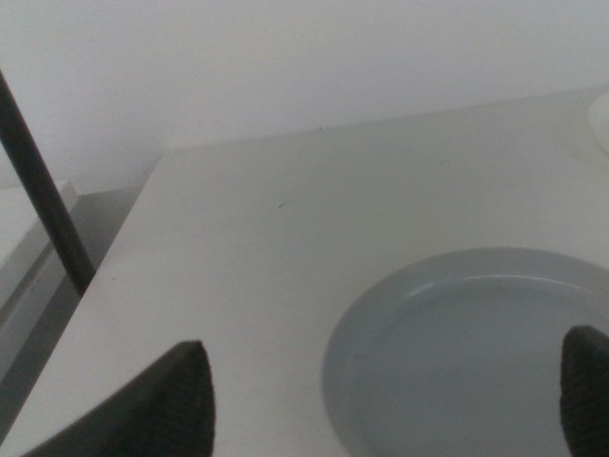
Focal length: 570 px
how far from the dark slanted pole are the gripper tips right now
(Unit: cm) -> 34.7
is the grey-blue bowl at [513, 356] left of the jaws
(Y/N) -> N
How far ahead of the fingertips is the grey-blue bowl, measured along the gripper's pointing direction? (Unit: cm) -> 16.4
